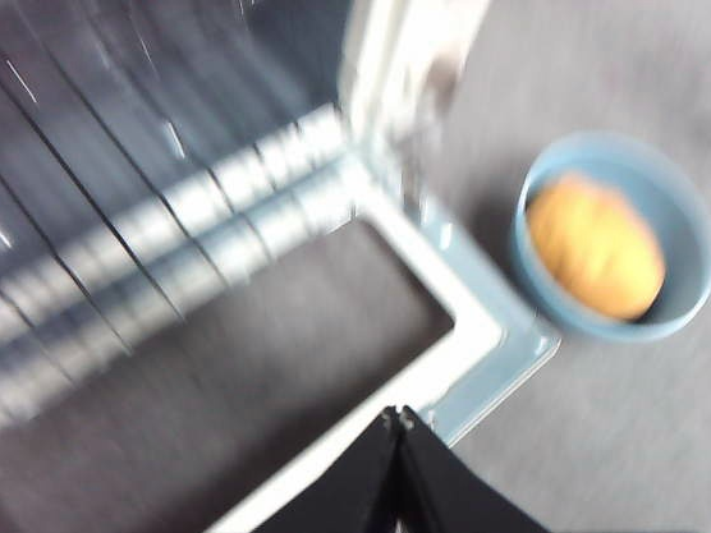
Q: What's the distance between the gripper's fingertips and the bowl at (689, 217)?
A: 11.9 inches
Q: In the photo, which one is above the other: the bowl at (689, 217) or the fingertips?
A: the bowl at (689, 217)
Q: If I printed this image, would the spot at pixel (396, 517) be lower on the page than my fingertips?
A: yes
